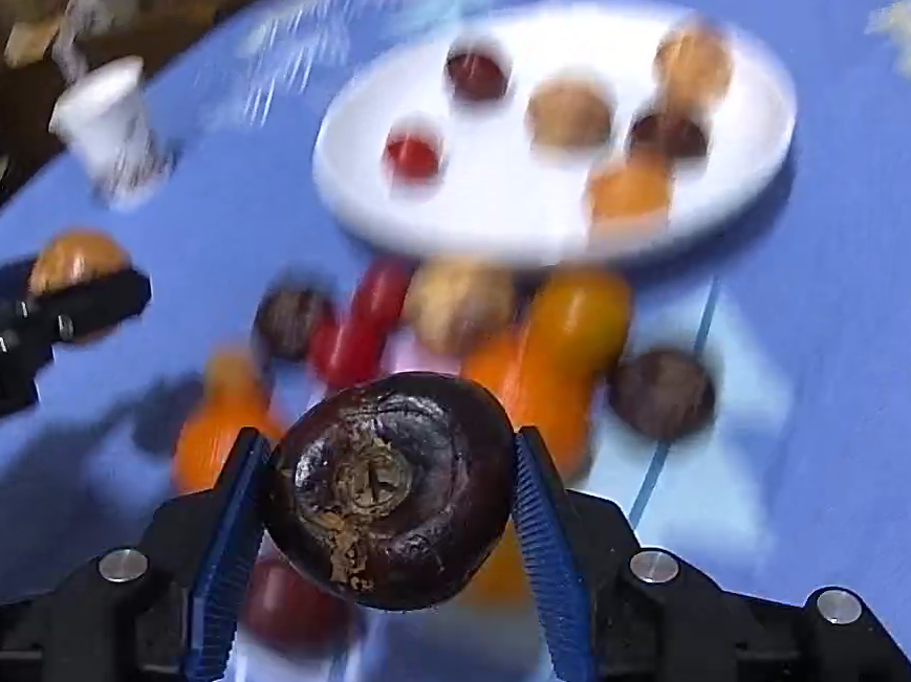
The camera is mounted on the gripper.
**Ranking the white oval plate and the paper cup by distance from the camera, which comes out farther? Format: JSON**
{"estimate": "paper cup"}

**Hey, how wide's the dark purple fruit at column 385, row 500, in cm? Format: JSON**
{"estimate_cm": 4.2}

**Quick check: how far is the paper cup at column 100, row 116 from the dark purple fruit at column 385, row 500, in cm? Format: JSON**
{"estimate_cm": 38.3}

